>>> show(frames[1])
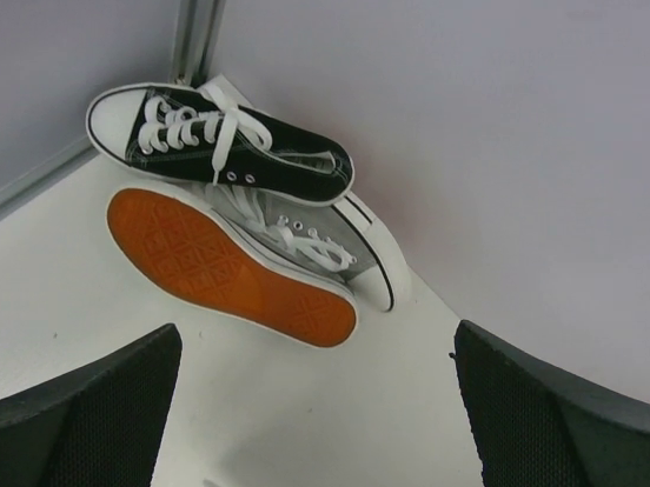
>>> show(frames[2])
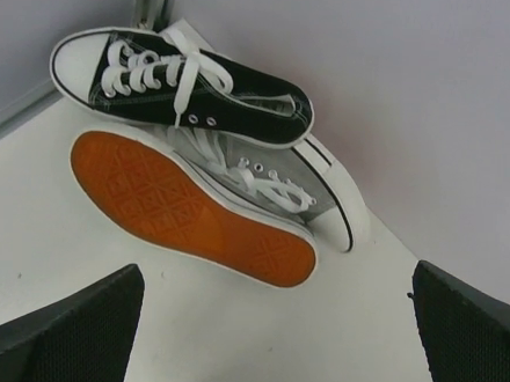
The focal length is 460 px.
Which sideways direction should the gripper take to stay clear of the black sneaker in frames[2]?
right
